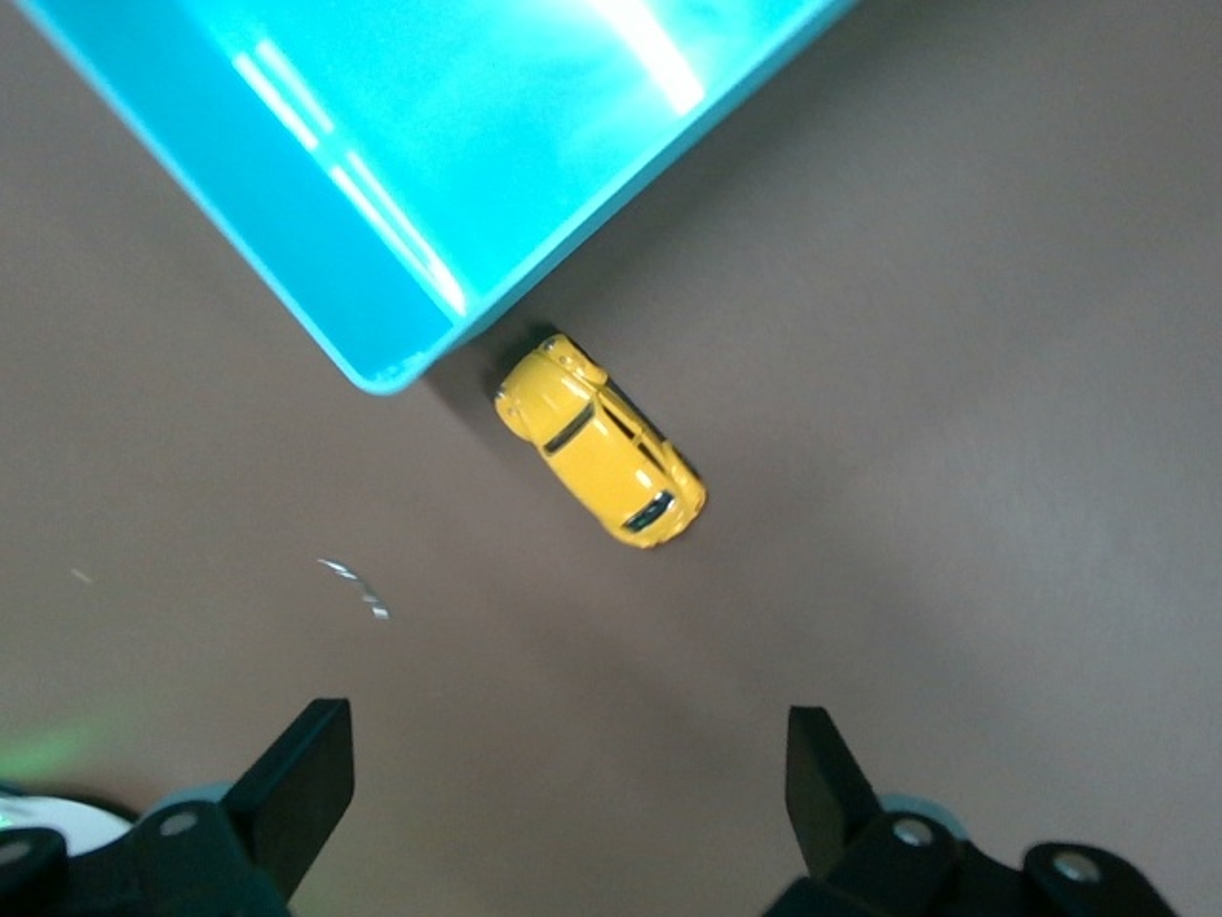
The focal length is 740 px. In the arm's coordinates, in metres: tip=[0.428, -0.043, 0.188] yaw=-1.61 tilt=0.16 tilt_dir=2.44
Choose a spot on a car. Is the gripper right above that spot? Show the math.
Car: pixel (558, 400)
Spot straight below the gripper: (630, 529)
Offset right in the image ≈ -0.031 m
Offset up in the image ≈ 0.057 m
Image right, in the arm's axes = (cos(yaw), sin(yaw)) = (cos(-1.61), sin(-1.61)) = (-0.039, -0.999)
Image up, in the arm's axes = (-sin(yaw), cos(yaw)) = (0.999, -0.039)
Move = offset right * image right + offset up * image up = -0.031 * (-0.039, -0.999) + 0.057 * (0.999, -0.039) = (0.058, 0.029) m
Goal = tip + move = (0.428, -0.043) + (0.058, 0.029) = (0.486, -0.014) m
Length of the move = sqrt(0.058^2 + 0.029^2) = 0.065 m
Lined up (within 0.02 m)? 0.065 >= 0.02, so no
